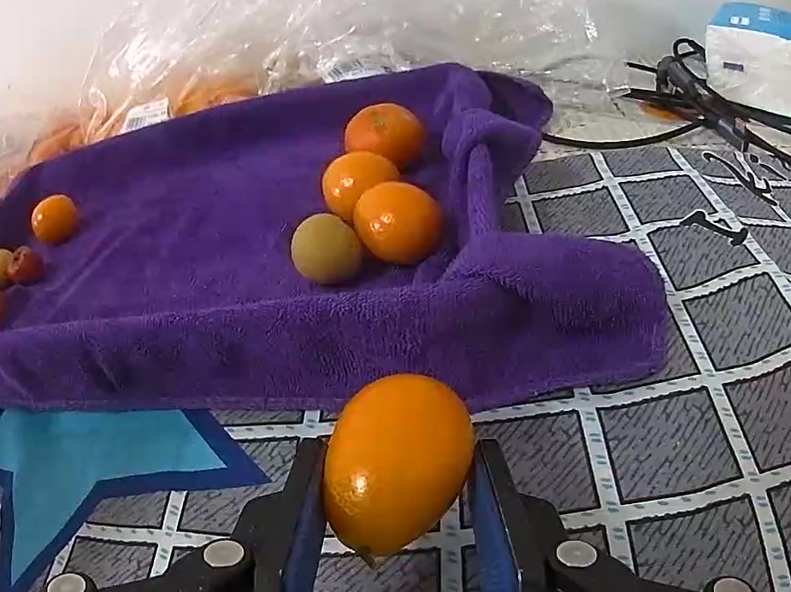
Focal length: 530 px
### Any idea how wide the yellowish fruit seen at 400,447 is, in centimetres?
2.9

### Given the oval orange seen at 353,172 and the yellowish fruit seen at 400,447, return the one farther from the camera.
oval orange

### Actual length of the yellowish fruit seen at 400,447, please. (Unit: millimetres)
40

